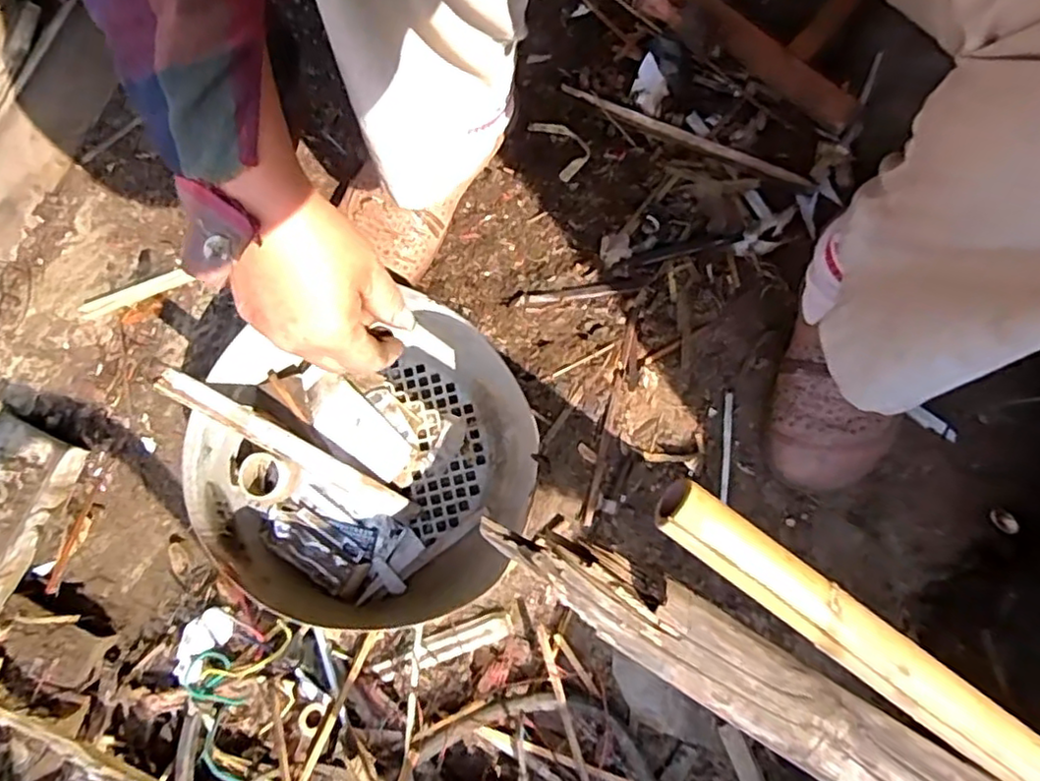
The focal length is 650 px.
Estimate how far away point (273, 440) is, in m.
0.437
